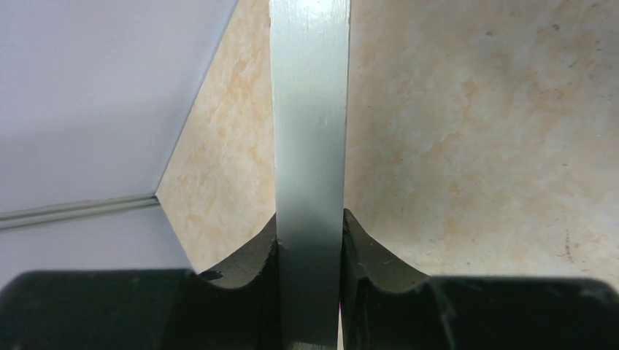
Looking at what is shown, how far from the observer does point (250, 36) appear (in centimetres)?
55.8

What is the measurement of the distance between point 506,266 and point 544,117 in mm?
160

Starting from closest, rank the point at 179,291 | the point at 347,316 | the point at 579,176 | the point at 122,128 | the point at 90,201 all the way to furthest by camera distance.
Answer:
the point at 179,291 < the point at 347,316 < the point at 579,176 < the point at 122,128 < the point at 90,201

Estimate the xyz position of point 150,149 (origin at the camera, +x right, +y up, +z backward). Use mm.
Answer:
(-395, 60, -753)

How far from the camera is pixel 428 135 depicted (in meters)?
0.380

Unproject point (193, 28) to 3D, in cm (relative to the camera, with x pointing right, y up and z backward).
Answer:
(-22.9, 27.7, -58.9)

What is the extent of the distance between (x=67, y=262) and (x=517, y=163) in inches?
33.22

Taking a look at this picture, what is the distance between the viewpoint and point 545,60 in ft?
0.992

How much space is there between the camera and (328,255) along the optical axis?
0.105 metres

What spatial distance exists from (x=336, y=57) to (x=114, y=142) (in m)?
0.734

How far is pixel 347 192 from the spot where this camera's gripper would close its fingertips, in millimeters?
316

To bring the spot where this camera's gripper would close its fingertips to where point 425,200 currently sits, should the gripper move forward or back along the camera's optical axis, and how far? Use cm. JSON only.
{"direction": "forward", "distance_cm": 24.1}

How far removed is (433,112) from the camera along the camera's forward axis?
374 millimetres

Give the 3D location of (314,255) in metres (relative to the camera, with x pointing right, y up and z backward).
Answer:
(0.000, -0.027, -0.105)

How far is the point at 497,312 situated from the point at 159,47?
67.6 cm

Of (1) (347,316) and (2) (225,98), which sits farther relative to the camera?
(2) (225,98)

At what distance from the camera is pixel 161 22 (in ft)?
1.800

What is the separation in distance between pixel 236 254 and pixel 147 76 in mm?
637

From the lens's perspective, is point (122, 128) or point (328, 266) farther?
point (122, 128)

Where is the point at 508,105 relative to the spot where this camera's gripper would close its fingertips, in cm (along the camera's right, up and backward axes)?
(20.1, 9.2, -17.6)

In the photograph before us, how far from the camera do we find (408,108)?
1.287ft

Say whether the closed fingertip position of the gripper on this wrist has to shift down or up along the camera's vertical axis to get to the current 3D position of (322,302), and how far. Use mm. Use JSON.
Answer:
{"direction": "down", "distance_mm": 25}

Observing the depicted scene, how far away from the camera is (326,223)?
10.3 cm

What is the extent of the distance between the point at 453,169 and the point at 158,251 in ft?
2.403

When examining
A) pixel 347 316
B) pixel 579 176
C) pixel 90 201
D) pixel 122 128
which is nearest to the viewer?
pixel 347 316

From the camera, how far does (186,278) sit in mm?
35

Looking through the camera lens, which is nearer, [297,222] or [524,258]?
[297,222]
